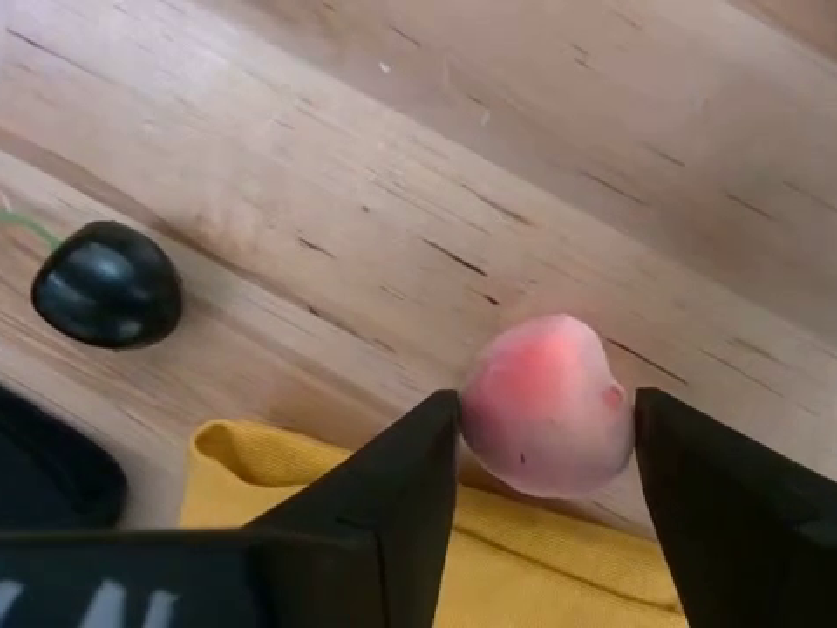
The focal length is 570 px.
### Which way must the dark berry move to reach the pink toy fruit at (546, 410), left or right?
Right

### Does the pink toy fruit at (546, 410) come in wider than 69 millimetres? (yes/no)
No

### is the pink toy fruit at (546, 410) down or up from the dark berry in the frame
Down

